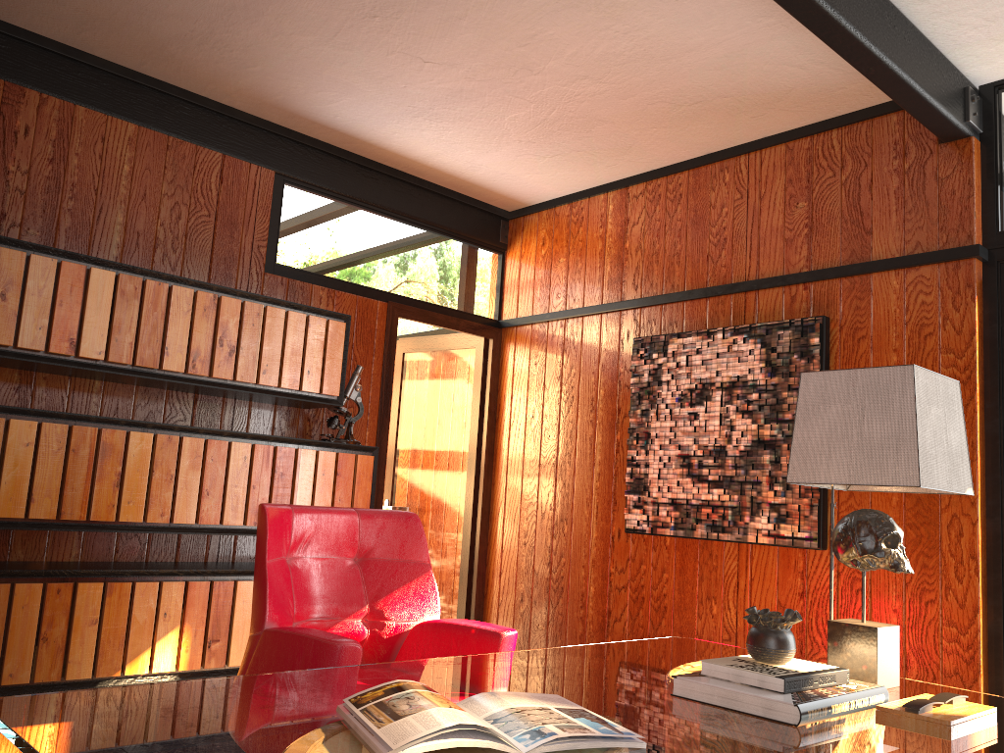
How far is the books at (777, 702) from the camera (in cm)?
179.2
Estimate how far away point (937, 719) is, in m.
1.647
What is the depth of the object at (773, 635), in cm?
183.9
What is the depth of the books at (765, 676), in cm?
181.2
